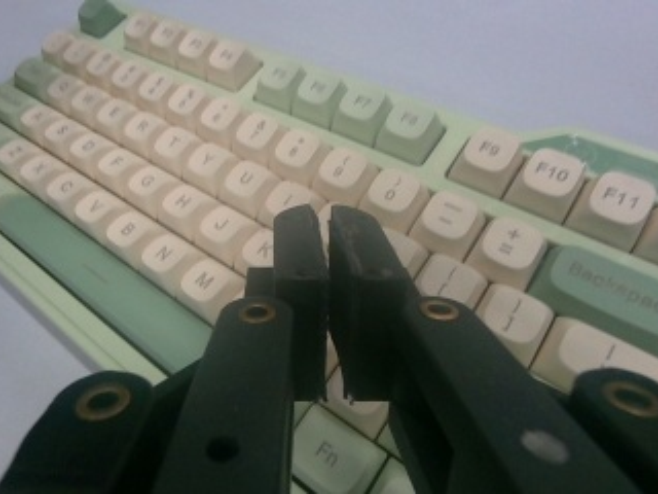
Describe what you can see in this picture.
My black gripper jaws are in front of a cream and green keyboard that rests on a pale surface.
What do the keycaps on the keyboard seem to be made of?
They seem to be made of plastic.
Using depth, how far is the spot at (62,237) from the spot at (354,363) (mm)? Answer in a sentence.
Measured point to point, the spot at (62,237) and the spot at (354,363) are 125 mm apart.
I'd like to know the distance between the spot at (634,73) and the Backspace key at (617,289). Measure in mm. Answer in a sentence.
The estimated distance from the Backspace key at (617,289) to the spot at (634,73) is 145 mm.
